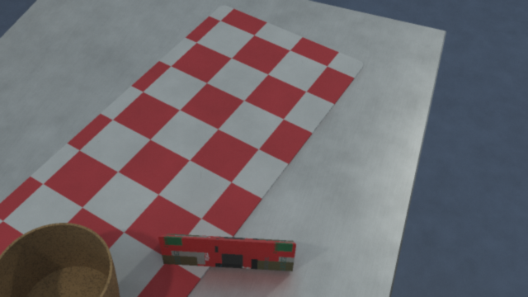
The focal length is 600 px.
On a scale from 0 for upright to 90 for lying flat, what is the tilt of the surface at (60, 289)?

Approx. 90°.

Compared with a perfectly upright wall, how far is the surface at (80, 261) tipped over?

Approx. 6°.

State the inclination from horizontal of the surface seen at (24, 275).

Approx. 86°.

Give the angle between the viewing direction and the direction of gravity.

Approx. 40°.

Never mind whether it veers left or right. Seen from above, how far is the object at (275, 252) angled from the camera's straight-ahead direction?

Approx. 90°.

